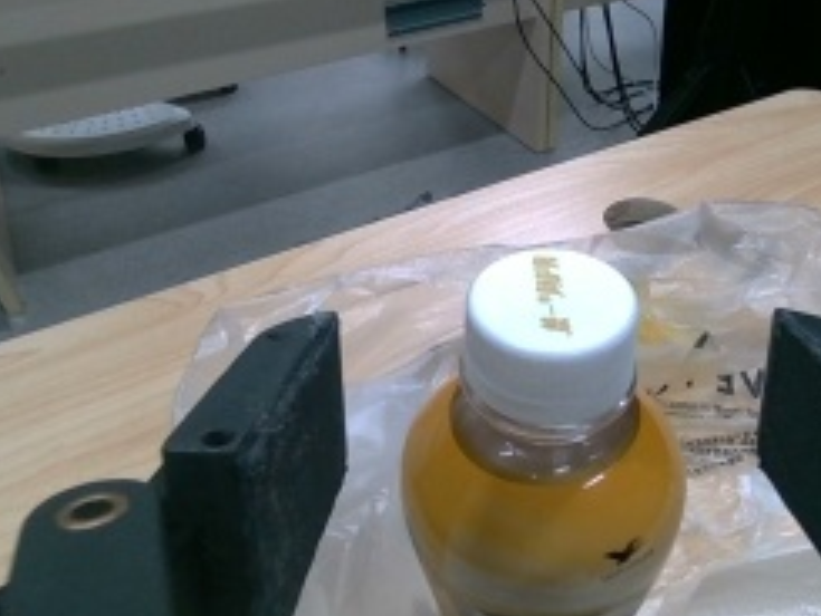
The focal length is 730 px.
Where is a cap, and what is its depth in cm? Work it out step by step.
Position in the image: (551, 313)
Edges: (545, 426), (555, 253)
Span in pixels = √((555 - 545)² + (426 - 253)²) = 173 px
Physical span ≈ 3.1 cm
Depth = focal length · physical span / span in pixels = 730 · 3.1 / 173 = 13.1 cm
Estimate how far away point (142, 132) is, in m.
1.645
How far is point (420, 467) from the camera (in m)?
0.141
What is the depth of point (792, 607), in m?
0.146
